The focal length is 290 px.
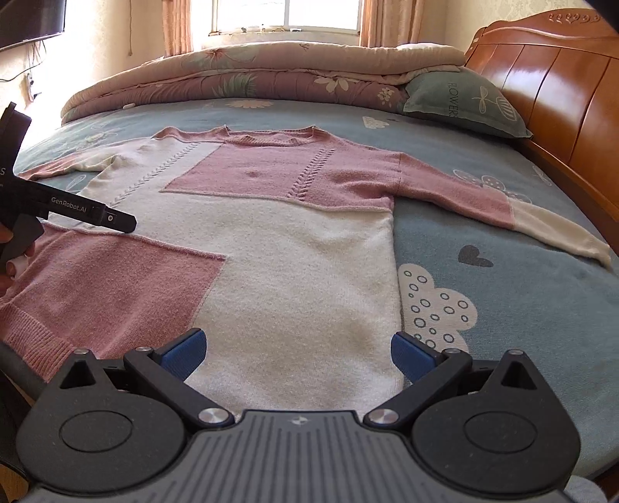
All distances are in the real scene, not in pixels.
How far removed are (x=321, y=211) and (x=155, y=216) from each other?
0.18 meters

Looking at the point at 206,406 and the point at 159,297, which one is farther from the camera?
the point at 159,297

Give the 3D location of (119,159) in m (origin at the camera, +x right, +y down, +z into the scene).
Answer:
(-0.305, -0.180, 0.391)

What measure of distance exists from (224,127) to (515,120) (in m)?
0.87

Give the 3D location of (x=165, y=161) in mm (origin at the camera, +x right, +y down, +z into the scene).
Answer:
(-223, -174, 419)

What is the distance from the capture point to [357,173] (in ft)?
1.19

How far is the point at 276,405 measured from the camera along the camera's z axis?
150 millimetres

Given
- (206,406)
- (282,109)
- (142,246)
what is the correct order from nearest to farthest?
(206,406)
(142,246)
(282,109)

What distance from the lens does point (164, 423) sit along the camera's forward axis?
5.0 centimetres

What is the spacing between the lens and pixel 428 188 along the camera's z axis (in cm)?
35.0

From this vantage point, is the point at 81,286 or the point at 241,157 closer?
the point at 81,286

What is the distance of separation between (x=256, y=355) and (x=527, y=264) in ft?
0.99

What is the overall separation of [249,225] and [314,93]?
2.626 ft

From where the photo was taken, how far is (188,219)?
0.28 meters

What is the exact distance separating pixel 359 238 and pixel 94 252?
0.26 metres

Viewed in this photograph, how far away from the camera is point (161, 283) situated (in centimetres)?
21.2

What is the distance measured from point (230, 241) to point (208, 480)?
0.23 metres

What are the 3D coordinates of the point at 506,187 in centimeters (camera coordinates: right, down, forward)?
(39.6, -15.2, 43.6)

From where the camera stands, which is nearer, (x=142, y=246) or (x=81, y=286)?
(x=81, y=286)

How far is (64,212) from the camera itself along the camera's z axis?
0.563 feet

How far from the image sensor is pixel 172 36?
5.965ft

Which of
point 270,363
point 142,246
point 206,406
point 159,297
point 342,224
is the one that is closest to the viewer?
point 206,406

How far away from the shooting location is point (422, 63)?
2.437 ft
